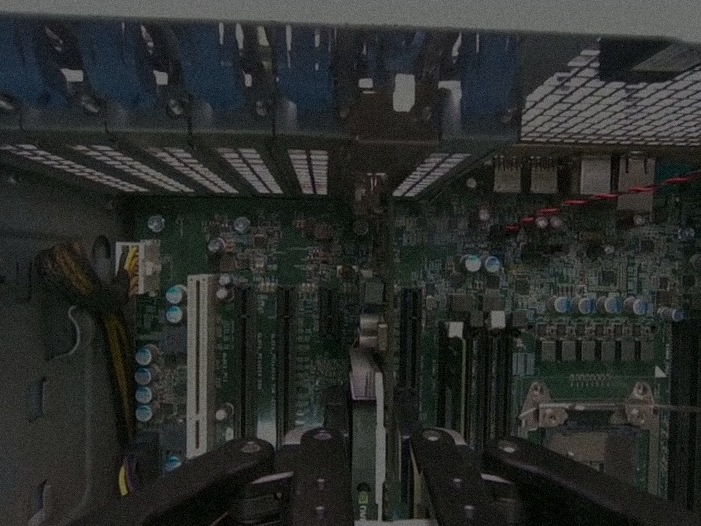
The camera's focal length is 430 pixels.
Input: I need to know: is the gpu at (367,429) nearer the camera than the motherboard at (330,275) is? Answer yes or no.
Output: Yes
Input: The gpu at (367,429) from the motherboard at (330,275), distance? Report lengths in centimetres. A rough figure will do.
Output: Around 9 cm
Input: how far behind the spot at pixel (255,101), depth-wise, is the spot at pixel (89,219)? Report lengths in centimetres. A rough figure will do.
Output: Around 8 cm
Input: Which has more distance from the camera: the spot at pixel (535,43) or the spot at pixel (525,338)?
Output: The spot at pixel (525,338)
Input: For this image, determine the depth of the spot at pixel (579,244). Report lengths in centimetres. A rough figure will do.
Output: Around 22 cm
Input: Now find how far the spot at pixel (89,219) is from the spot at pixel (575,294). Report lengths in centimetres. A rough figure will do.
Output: Around 23 cm
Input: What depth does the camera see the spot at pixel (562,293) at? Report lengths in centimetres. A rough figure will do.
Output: Around 22 cm
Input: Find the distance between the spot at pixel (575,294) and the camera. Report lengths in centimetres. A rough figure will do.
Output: Around 22 cm
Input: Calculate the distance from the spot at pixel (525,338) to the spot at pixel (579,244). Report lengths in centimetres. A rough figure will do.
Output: Around 6 cm
